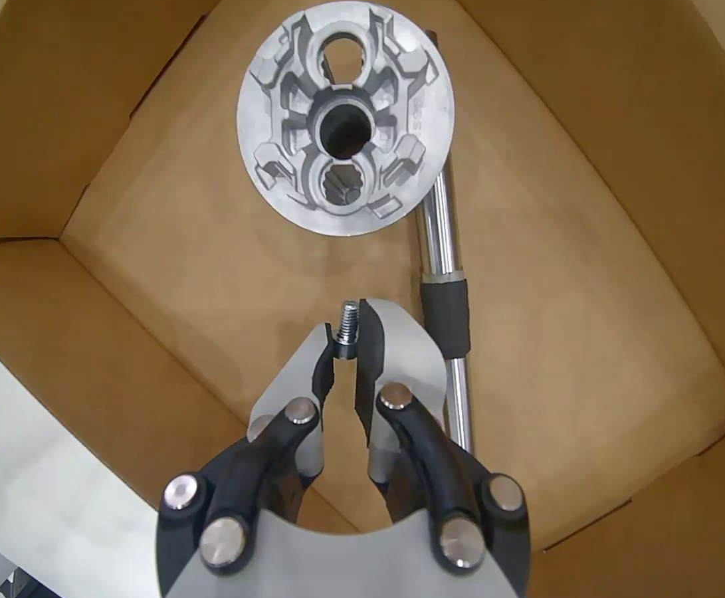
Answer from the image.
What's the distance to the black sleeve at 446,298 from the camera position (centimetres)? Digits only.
13.2

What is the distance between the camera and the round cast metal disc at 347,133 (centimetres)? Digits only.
9.1

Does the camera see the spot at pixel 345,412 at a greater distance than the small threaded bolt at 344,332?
Yes

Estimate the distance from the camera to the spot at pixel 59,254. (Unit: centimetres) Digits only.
15.2

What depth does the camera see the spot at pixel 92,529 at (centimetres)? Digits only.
20.9

